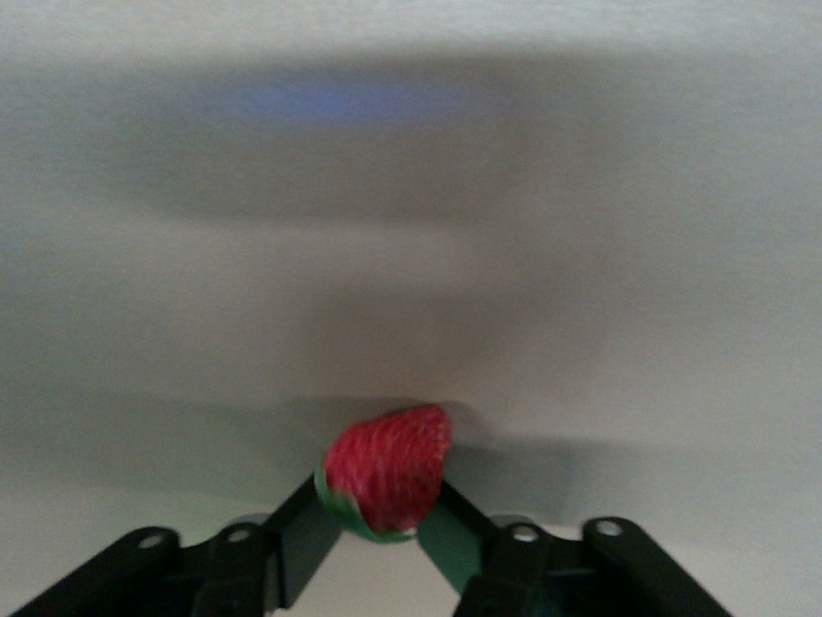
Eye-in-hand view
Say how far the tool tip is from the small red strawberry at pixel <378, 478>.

Around 4.9 cm to the small red strawberry at pixel <378, 478>.

